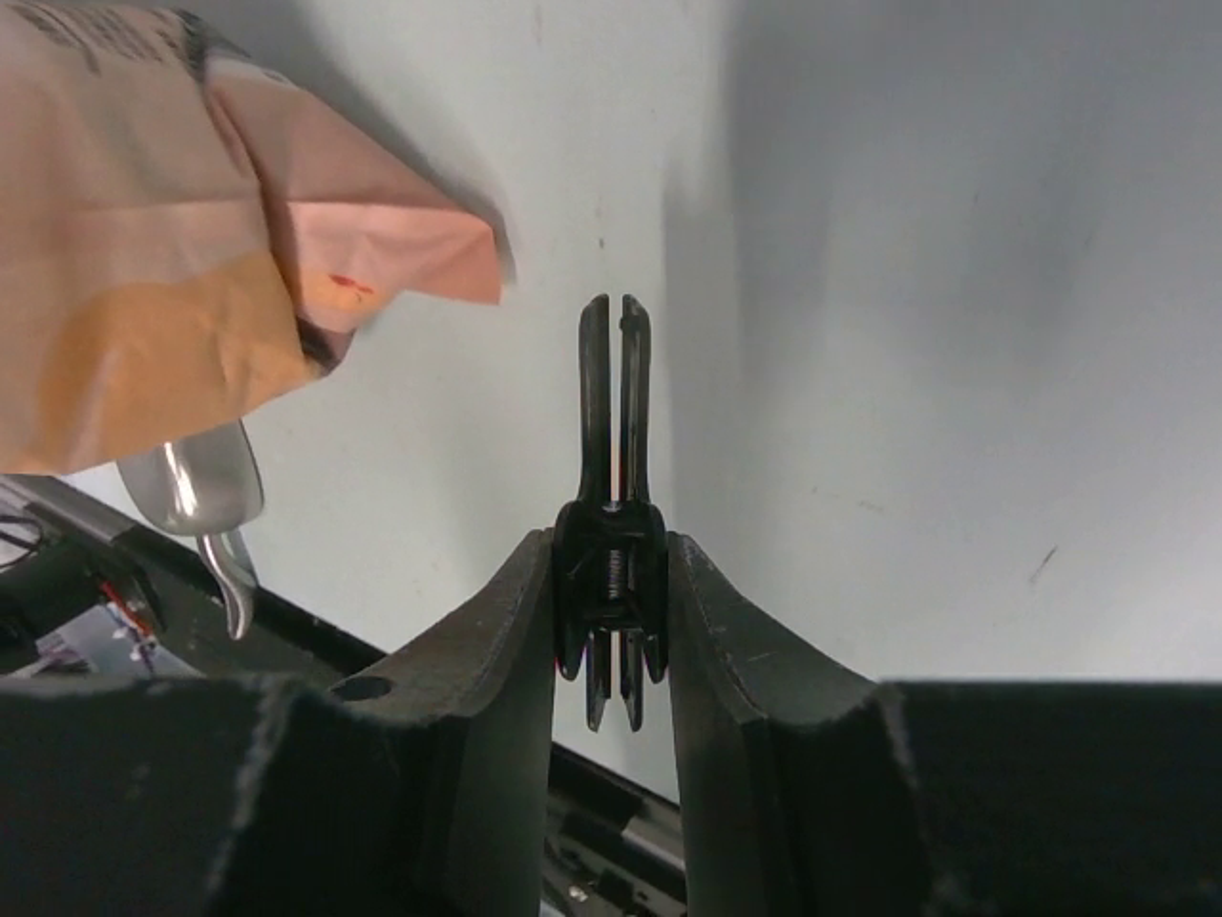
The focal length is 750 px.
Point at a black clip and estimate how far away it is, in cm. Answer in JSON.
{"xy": [608, 549], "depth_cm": 14.5}
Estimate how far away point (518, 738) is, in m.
0.084
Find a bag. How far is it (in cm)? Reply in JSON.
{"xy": [205, 230], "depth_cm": 18.9}
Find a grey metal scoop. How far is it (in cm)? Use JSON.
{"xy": [197, 486], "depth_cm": 37.2}
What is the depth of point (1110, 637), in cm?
17.8
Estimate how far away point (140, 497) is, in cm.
38.4
